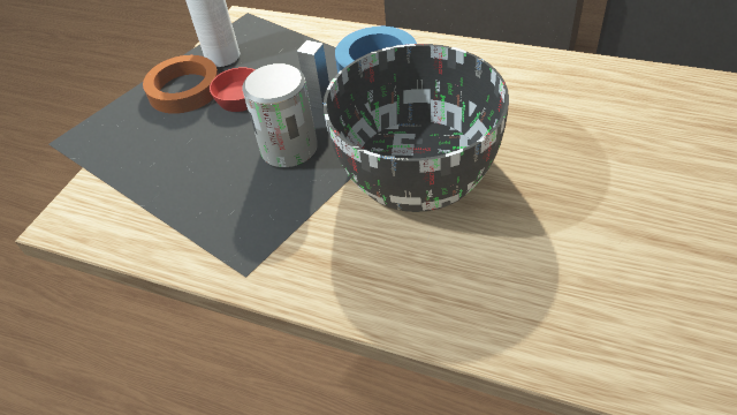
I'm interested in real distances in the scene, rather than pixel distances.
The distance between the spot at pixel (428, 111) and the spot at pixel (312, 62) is 16.2 cm.
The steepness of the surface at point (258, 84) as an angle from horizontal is 0°.
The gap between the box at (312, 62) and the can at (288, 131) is 5.0 cm.
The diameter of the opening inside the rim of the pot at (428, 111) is 19.8 cm.
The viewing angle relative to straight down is 42°.
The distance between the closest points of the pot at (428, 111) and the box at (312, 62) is 7.0 cm.
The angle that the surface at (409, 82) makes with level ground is 79°.
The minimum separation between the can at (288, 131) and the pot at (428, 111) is 3.0 cm.
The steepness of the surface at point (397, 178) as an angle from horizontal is 85°.
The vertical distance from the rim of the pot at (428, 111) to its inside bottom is 10.1 cm.
